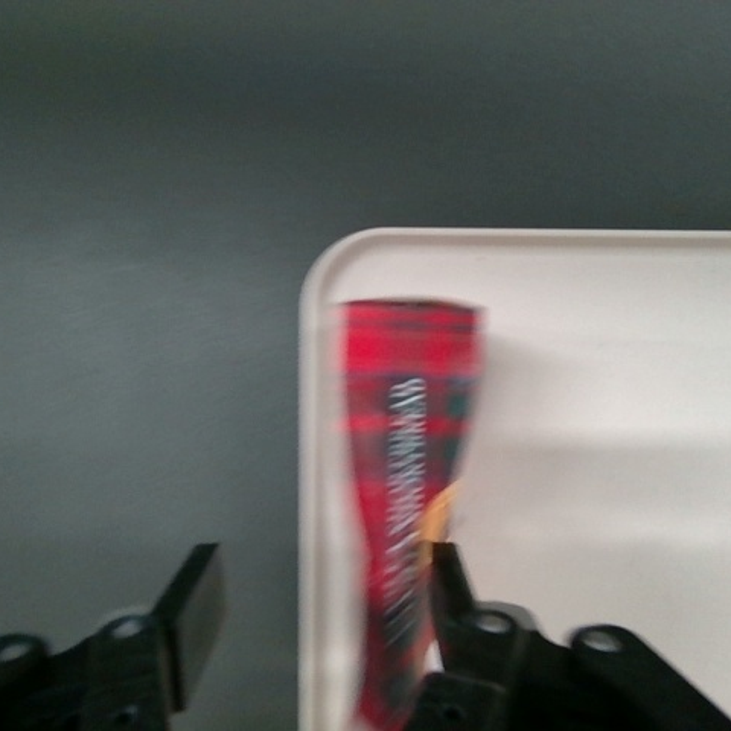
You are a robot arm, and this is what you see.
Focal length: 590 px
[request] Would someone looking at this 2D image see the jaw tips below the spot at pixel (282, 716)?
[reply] no
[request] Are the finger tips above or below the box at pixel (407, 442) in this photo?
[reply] below
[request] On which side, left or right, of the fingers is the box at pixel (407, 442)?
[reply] right
